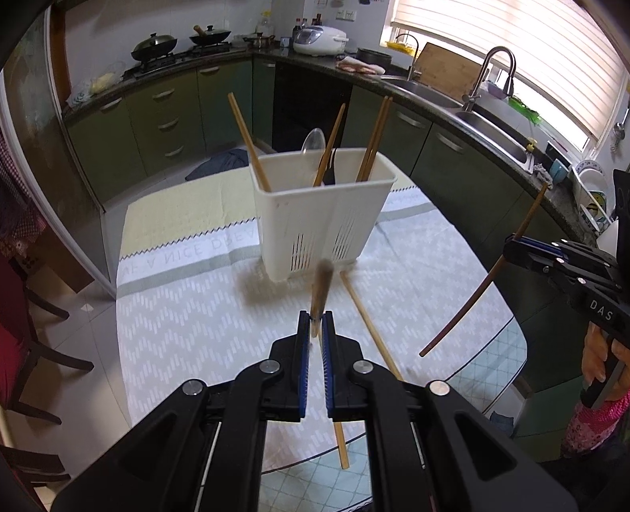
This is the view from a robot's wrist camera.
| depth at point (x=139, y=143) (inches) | 45.2 |
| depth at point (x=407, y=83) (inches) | 38.4 |
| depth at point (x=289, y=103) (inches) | 49.3 |
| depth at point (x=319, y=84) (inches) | 40.0 |
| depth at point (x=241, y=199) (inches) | 16.4 |
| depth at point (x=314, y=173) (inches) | 10.3 |
